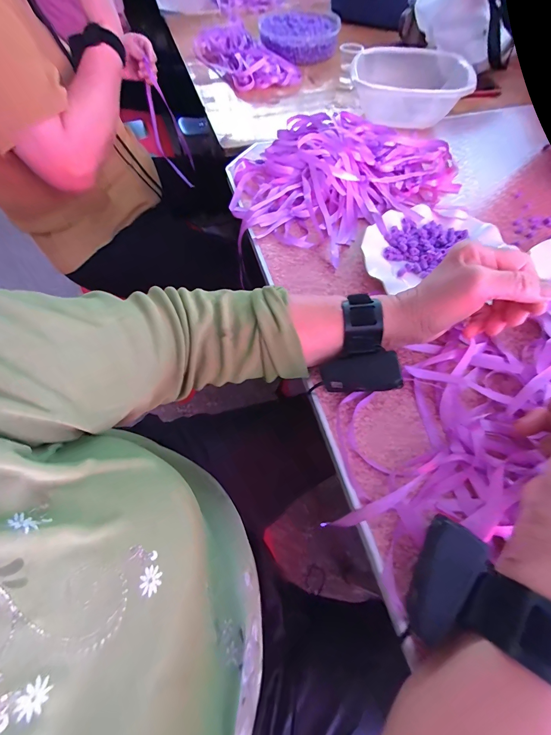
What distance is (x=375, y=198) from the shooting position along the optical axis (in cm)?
45.9

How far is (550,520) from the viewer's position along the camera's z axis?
188 millimetres

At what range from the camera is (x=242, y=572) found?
28.9cm

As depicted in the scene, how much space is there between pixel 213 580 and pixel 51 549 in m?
0.135

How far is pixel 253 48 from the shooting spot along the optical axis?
783 mm

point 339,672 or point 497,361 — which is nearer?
point 497,361

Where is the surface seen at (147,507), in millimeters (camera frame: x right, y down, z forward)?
(-79, 86, 192)

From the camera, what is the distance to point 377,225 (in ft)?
1.360

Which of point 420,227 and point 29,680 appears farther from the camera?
point 420,227

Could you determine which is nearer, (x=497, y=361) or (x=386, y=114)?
(x=497, y=361)

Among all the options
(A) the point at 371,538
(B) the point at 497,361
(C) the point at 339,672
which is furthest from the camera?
(C) the point at 339,672

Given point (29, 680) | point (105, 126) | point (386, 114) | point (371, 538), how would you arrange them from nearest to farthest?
point (29, 680), point (371, 538), point (105, 126), point (386, 114)

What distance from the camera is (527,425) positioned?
25.3 centimetres

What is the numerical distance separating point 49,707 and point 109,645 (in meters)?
0.027

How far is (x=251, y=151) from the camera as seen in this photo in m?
0.539

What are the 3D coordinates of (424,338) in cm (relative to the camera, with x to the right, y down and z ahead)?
(13.9, -2.7, 29.1)

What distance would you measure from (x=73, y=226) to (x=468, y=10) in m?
0.929

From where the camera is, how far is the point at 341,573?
87.5 centimetres

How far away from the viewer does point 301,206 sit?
45.4 cm

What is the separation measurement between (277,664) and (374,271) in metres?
0.457

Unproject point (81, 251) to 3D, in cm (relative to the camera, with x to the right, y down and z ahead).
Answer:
(-39.9, -23.8, 64.3)

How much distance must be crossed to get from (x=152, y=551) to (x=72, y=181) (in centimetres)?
55.4

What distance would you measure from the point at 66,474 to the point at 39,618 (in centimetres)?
6.3
